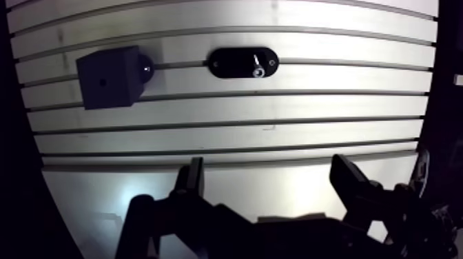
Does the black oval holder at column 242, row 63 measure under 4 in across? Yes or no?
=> Yes.
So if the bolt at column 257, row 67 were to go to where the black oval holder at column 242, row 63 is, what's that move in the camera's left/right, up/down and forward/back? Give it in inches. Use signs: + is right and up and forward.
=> -0.7, +0.6, +1.2
